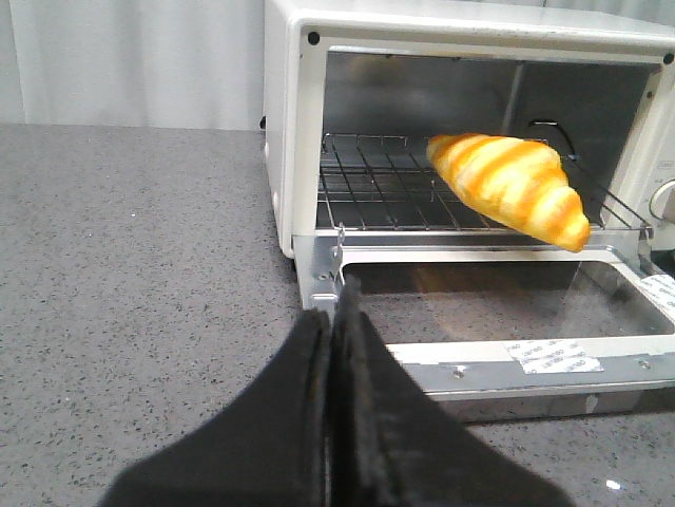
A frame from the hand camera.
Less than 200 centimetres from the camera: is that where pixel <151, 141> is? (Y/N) Y.
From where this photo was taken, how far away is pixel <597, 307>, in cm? Roughly 42.3 centimetres.
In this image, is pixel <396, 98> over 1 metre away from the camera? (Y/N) N.
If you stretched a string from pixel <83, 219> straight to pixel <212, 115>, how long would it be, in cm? Roughly 30.3 centimetres.
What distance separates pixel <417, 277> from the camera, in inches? Roughly 17.3 inches.
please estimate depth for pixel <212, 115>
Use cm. Roughly 74.3 centimetres.
